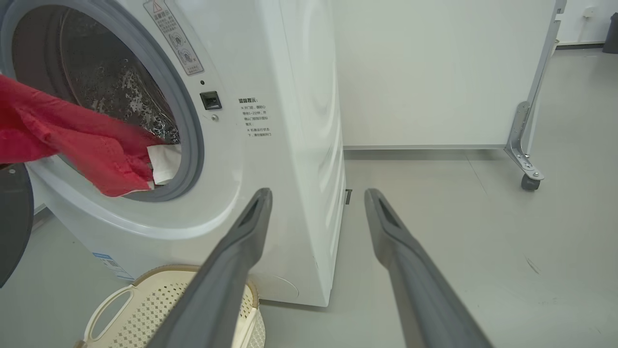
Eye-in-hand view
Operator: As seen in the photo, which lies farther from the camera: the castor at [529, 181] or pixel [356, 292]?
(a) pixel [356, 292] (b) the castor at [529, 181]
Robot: b
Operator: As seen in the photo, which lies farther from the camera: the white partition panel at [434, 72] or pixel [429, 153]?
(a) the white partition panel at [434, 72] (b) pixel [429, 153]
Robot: b
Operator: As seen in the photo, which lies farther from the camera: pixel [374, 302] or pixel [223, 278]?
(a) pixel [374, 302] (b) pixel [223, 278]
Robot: a
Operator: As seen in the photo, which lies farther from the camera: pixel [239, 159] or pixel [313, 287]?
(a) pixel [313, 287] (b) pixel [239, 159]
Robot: a
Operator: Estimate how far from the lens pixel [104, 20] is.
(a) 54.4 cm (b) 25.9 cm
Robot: b
